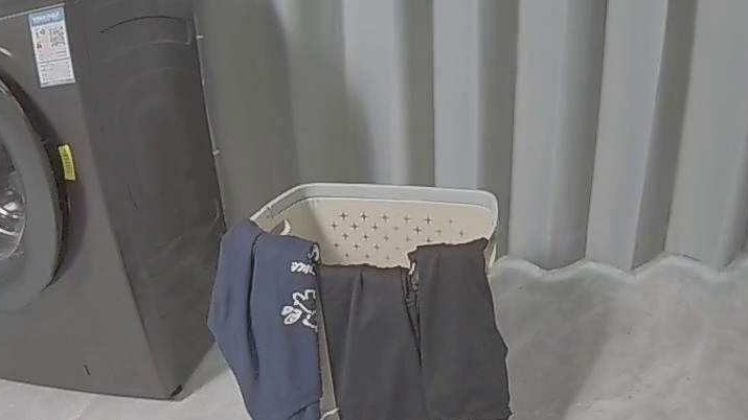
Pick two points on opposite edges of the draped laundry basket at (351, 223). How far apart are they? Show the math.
True span: about 40.7 cm
Opposite edges: (253, 221), (496, 228)
Apparent span = sqrt((496 - 253)^2 + (228 - 221)^2) = 243 px
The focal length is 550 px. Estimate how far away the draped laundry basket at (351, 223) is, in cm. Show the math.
Depth = focal length * true span / apparent span = 550 * 40.7 / 243 = 92.1 cm
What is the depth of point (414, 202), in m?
0.953
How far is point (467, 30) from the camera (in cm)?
112.4
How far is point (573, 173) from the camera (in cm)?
127.5
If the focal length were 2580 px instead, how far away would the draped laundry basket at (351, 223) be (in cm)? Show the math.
Depth = focal length * true span / apparent span = 2580 * 40.7 / 243 = 432.1 cm
